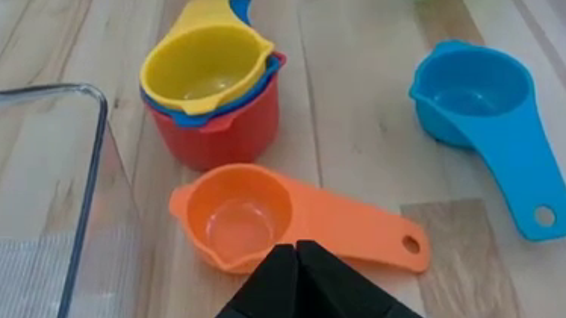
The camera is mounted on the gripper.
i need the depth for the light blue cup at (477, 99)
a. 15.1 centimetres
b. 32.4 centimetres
b.
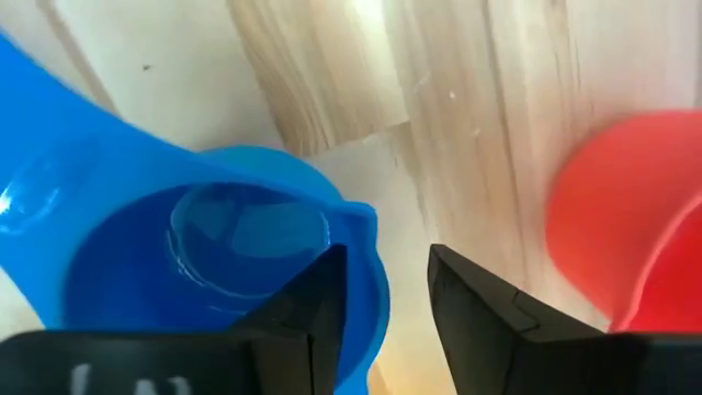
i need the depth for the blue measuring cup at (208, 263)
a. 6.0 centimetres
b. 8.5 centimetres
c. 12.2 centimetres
c.
